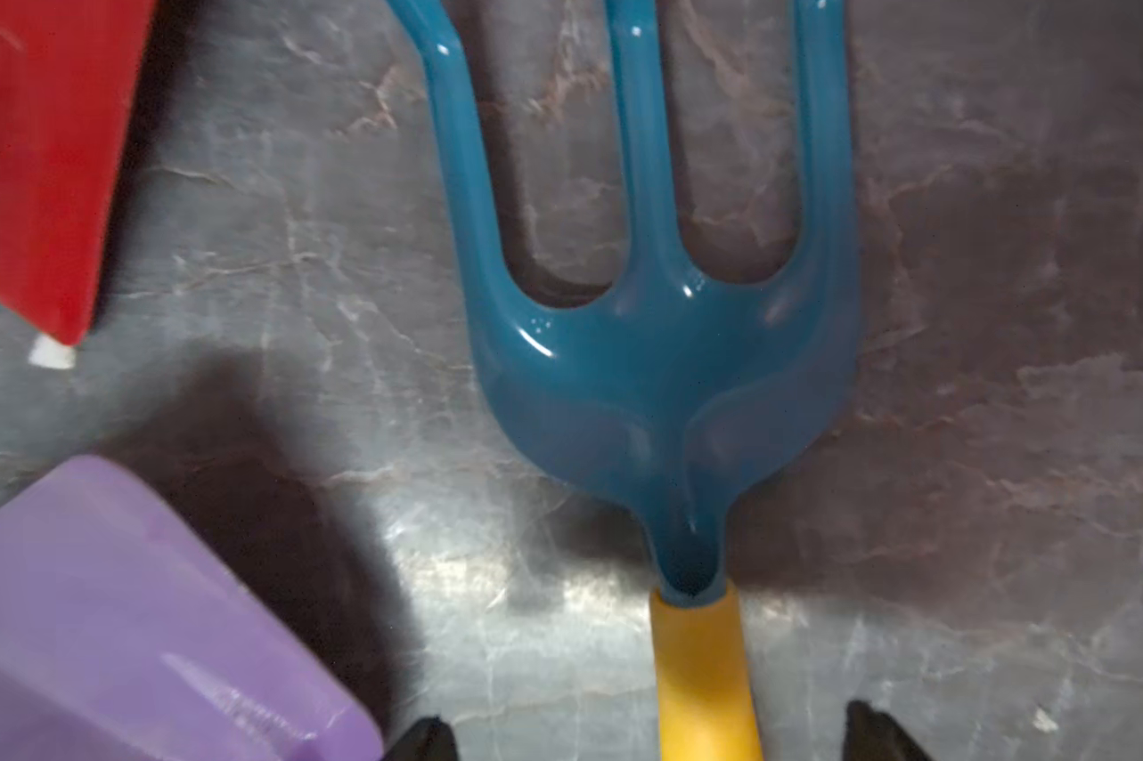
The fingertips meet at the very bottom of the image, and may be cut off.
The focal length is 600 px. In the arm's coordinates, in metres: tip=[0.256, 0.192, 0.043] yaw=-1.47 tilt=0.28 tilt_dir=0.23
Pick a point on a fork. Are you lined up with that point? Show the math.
Fork: at (670, 352)
Going straight down, the gripper lands at: (650, 680)
Gap right in the image ≈ 0.003 m
Gap up in the image ≈ 0.057 m
Image right, in the arm's axes = (cos(yaw), sin(yaw)) = (cos(-1.47), sin(-1.47)) = (0.101, -0.995)
Image up, in the arm's axes = (-sin(yaw), cos(yaw)) = (0.995, 0.101)
Move = gap right × image right + gap up × image up = 0.003 × (0.101, -0.995) + 0.057 × (0.995, 0.101) = (0.057, 0.003) m
New position = tip + move = (0.256, 0.192) + (0.057, 0.003) = (0.313, 0.195) m
Length of the move = √(0.057² + 0.003²) = 0.057 m
Lined up (within 0.02 m)? 0.057 ≥ 0.02, so no
